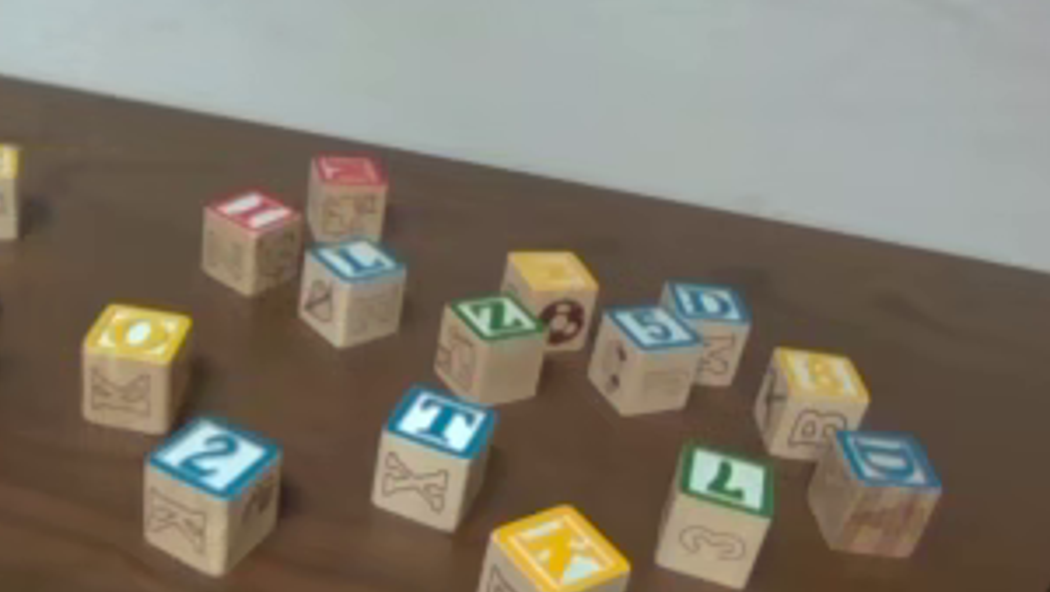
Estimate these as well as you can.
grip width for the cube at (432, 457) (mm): 33
